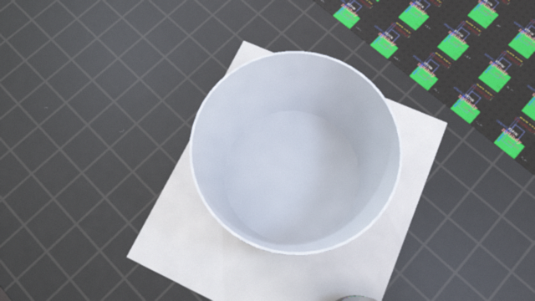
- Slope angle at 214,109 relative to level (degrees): 86 deg
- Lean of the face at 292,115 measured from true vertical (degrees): 90 deg
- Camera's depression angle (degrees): 73 deg
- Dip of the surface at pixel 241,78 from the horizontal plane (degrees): 87 deg
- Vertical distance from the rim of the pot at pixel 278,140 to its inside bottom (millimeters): 108 mm
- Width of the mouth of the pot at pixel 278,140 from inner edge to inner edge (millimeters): 188 mm
